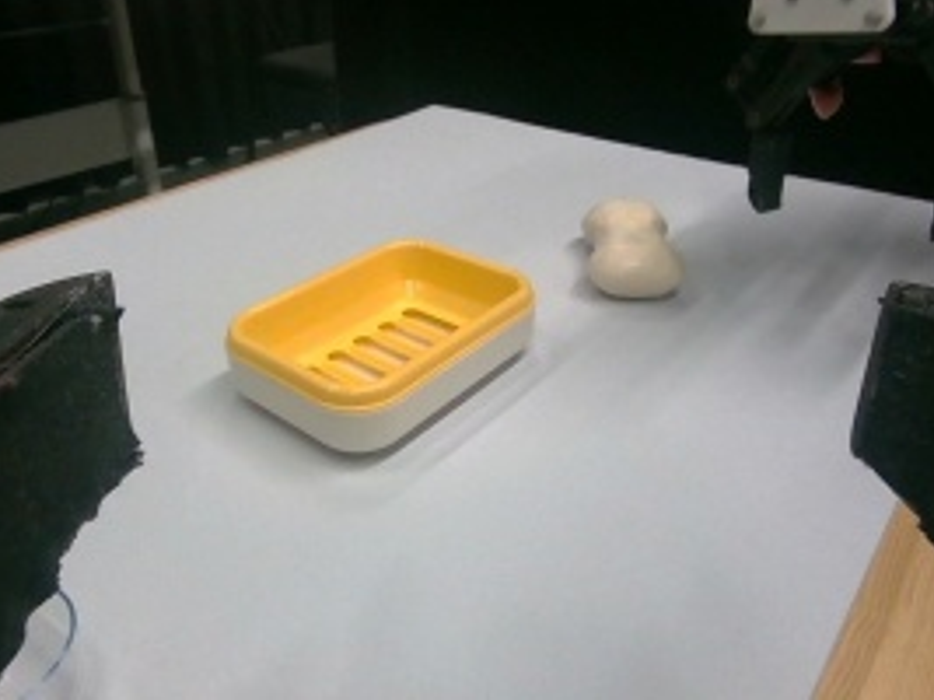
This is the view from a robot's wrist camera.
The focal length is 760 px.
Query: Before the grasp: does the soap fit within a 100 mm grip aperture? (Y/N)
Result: Y.
